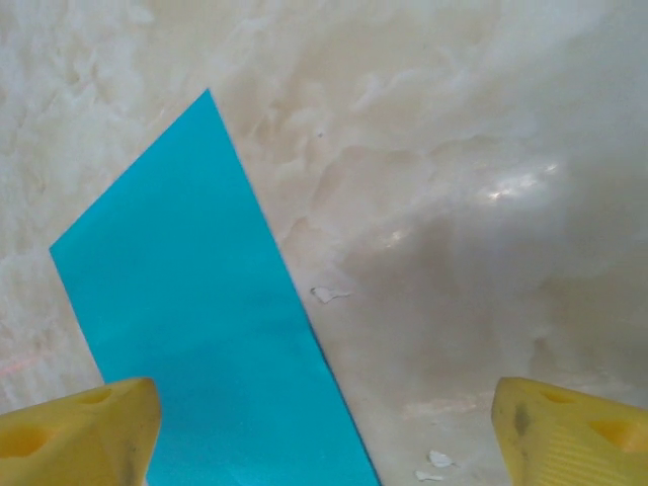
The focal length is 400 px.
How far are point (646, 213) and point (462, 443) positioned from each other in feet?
0.301

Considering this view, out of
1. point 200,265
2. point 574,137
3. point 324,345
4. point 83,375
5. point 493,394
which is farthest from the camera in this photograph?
point 83,375

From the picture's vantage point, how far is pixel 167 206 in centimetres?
19.5

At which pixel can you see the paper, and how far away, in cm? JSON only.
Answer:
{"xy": [203, 334], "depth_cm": 20.2}

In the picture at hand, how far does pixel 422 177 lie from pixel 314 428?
118mm

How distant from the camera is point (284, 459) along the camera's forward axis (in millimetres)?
189

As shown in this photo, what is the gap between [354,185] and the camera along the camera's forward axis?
0.452ft

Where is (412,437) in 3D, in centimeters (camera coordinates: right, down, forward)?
(3.3, 7.1, 14.7)

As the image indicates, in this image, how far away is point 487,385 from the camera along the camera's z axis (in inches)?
5.02

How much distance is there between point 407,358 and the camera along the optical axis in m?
0.141

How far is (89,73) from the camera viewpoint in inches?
8.13

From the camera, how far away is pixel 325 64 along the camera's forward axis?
0.134 metres

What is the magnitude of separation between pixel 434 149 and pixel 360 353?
0.079 metres

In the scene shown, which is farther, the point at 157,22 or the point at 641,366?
the point at 157,22

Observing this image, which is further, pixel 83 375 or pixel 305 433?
pixel 83 375

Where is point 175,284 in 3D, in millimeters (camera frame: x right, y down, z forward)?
(-77, 19, 206)

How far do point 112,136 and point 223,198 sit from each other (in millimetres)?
84

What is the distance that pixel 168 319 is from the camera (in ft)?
0.707
